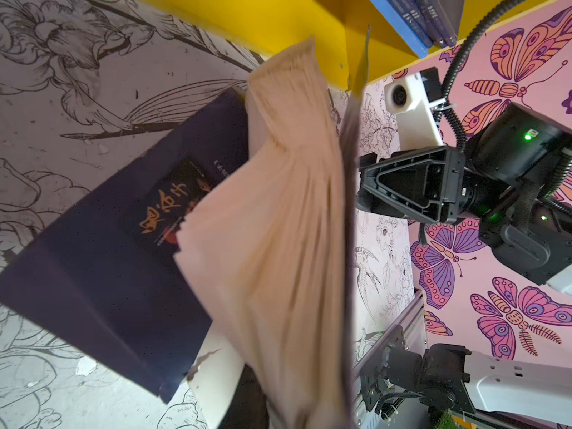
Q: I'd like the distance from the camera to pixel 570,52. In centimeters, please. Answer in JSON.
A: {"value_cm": 48.7}
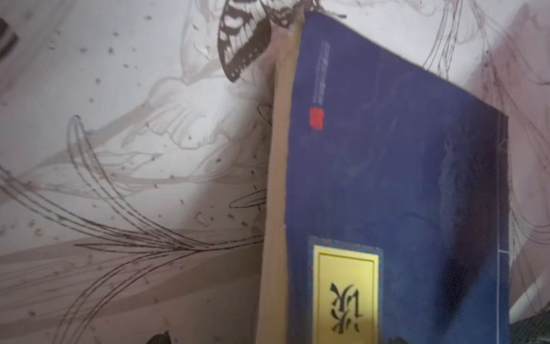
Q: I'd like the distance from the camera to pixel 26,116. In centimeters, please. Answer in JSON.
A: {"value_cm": 10.4}
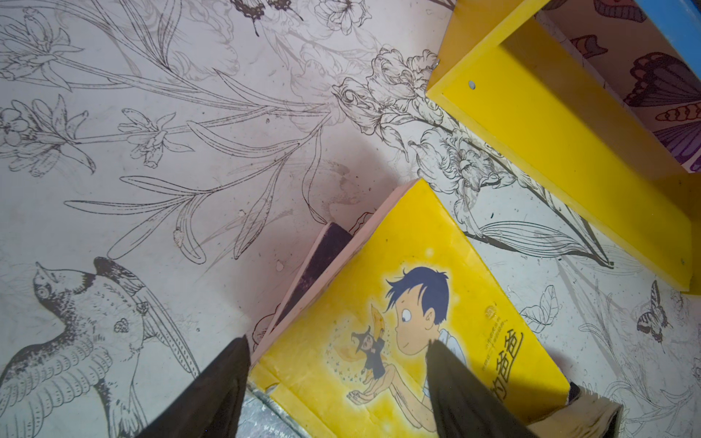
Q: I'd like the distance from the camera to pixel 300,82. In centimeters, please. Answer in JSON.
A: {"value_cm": 20.9}
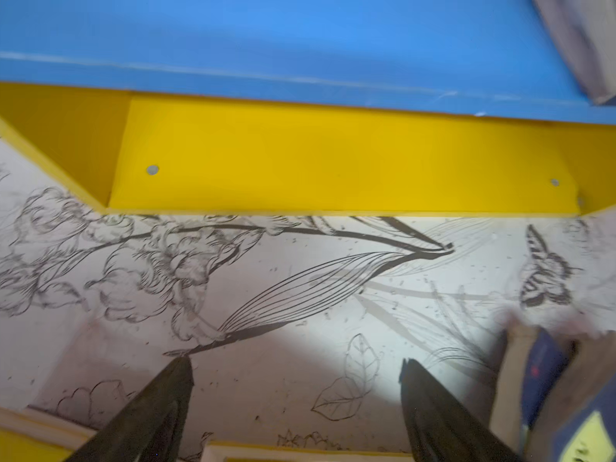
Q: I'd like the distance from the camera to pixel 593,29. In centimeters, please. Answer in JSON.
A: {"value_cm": 14.4}
